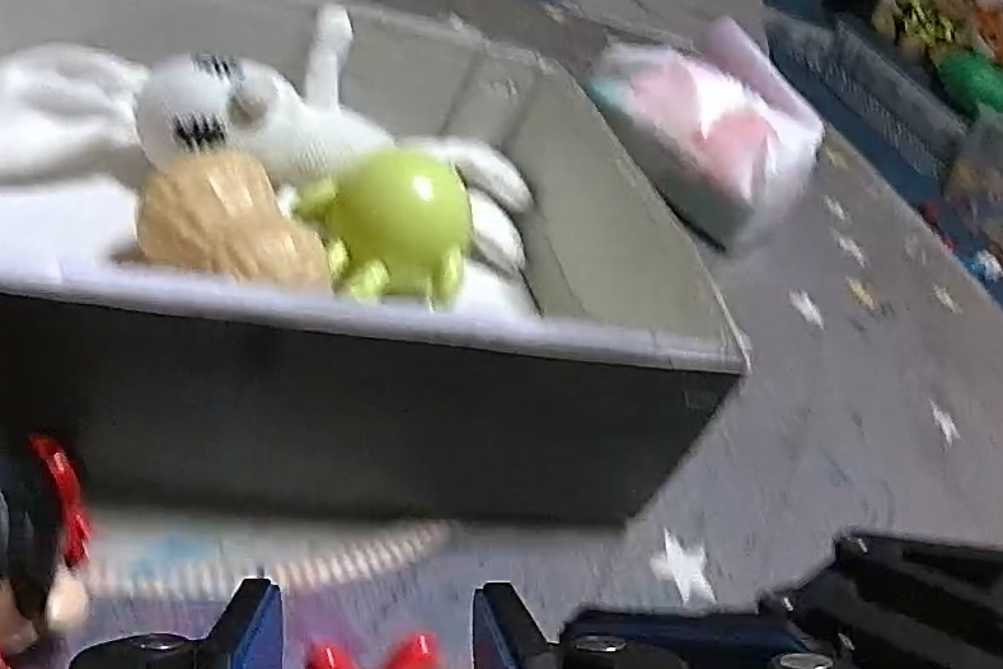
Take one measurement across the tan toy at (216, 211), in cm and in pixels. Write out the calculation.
True size ≈ 5.3 cm
Opposite edges: (141, 198), (309, 229)
Size in the image = √((309 - 141)² + (229 - 198)²) = 171 px
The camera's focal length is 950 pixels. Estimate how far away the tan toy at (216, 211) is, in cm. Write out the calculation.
Distance = focal length × true size / size in the image = 950 × 5.3 / 171 = 29.4 cm
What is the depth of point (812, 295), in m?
0.475
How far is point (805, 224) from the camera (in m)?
0.548
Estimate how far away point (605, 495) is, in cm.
27.7
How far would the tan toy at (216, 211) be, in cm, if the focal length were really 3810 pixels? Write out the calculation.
Distance = focal length × true size / size in the image = 3810 × 5.3 / 171 = 118.1 cm
